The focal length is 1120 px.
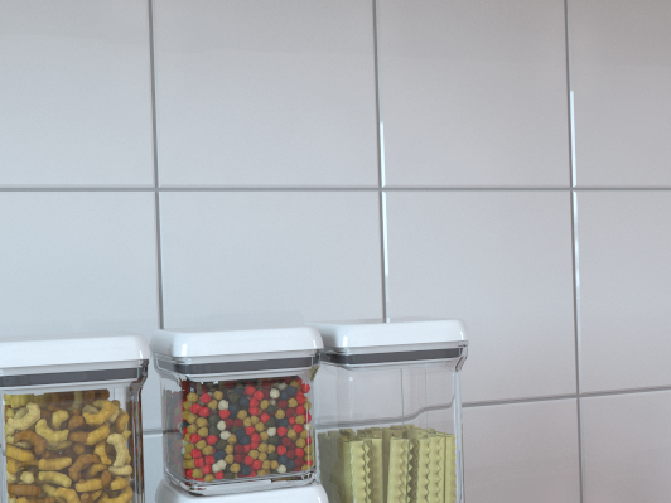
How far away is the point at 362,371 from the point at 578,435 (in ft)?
1.22

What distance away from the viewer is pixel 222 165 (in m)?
0.89

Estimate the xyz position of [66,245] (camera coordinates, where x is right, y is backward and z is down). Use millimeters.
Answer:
(-200, -844, -4)

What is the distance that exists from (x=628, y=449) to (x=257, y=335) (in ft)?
1.58

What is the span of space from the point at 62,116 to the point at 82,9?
3.3 inches

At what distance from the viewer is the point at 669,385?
1.03 meters

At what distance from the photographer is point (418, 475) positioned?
27.9 inches

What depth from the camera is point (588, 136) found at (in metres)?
1.01

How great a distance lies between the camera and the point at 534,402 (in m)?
0.98

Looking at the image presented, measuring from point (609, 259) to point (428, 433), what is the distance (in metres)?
0.37

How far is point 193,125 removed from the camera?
0.88 meters

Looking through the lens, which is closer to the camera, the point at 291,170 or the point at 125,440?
the point at 125,440

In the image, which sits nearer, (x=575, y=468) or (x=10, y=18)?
(x=10, y=18)

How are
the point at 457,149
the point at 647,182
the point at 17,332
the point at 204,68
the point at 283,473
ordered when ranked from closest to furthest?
the point at 283,473 < the point at 17,332 < the point at 204,68 < the point at 457,149 < the point at 647,182

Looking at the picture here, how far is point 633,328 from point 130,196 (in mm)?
472

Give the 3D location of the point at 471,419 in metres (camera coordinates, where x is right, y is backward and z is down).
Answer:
(0.12, -0.96, 0.14)

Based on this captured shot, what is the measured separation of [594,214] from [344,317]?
0.85ft

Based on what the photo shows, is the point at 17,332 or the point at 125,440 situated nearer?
the point at 125,440

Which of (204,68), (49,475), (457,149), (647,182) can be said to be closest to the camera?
(49,475)

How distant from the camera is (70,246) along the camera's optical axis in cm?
84

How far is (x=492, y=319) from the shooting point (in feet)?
3.17

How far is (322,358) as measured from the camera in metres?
0.73

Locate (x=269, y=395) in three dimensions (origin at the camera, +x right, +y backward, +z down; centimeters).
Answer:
(-4, -68, 9)
